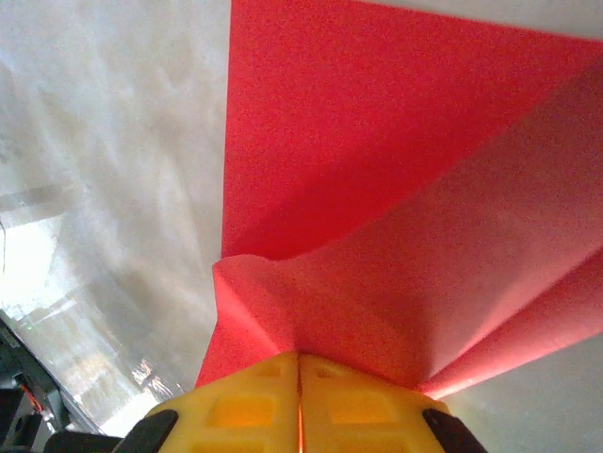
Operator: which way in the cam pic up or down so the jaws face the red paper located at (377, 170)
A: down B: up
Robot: B
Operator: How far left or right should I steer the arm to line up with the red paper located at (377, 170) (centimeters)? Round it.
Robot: Right: 1 cm.
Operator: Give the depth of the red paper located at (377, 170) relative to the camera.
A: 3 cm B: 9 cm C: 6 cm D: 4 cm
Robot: C
